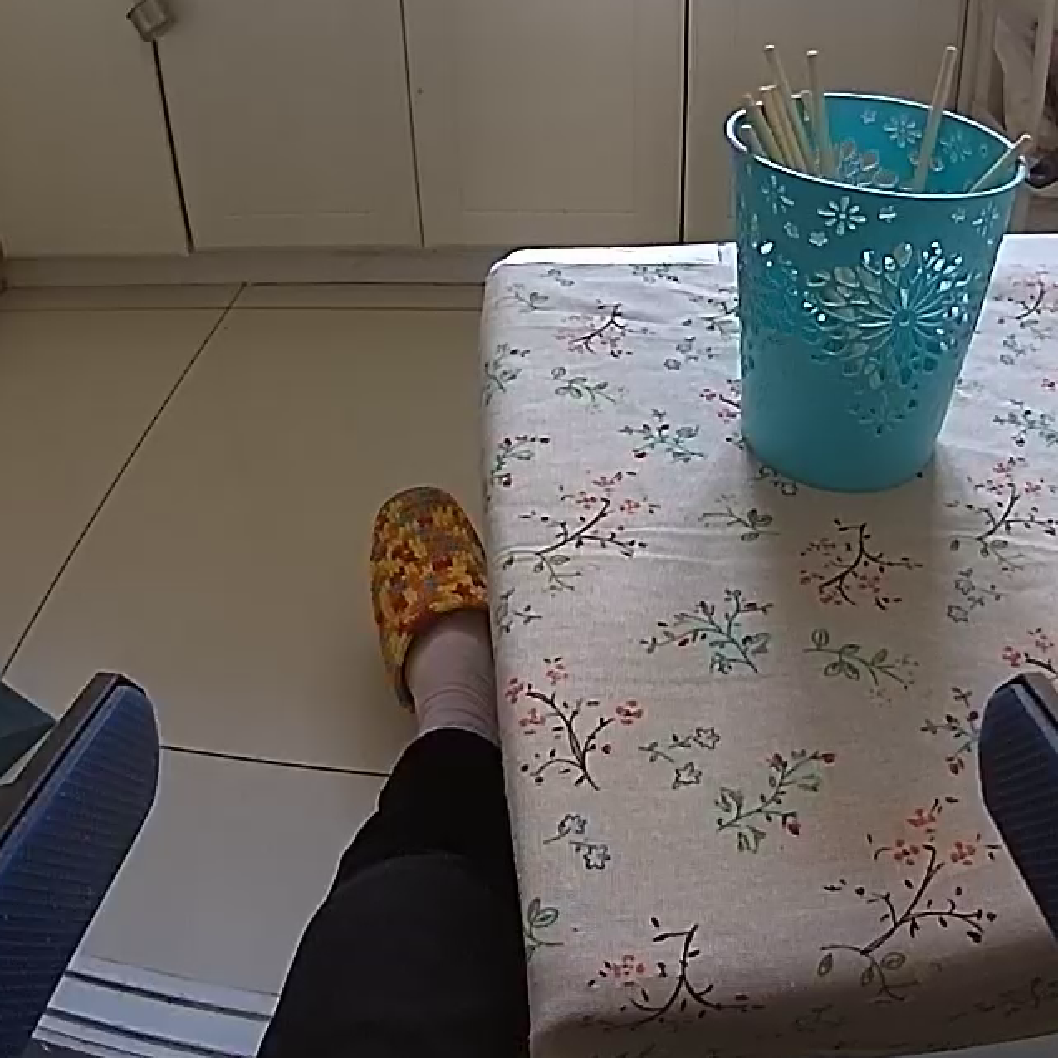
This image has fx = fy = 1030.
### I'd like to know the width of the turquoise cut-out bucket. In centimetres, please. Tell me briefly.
Close to 11.4 cm.

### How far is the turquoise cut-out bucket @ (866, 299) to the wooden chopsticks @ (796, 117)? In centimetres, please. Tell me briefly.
11.4 cm

